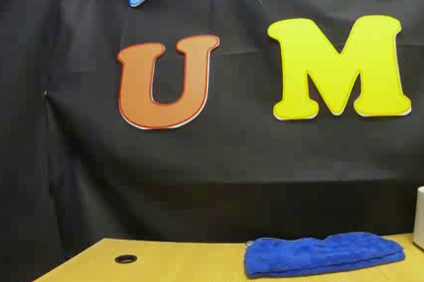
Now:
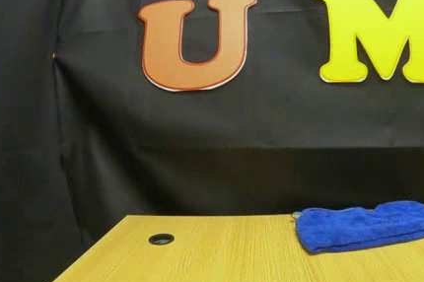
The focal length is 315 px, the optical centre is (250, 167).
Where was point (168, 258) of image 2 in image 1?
[125, 275]
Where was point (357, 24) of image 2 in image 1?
[309, 62]
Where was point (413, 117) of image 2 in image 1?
[366, 150]
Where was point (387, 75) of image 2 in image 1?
[338, 111]
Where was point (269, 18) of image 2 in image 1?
[230, 59]
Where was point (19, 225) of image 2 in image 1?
[10, 241]
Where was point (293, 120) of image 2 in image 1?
[248, 155]
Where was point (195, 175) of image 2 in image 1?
[162, 204]
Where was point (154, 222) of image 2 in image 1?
[124, 245]
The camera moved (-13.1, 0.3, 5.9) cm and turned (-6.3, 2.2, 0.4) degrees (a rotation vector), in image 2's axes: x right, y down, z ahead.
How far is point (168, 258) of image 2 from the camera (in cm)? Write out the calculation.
Same point in image 1: (125, 275)
Lens distortion: too large to triangulate
Estimated depth ≈ 53.9 cm
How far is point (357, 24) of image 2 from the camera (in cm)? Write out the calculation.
Same point in image 1: (309, 62)
Lens distortion: too large to triangulate
Estimated depth ≈ 63.2 cm
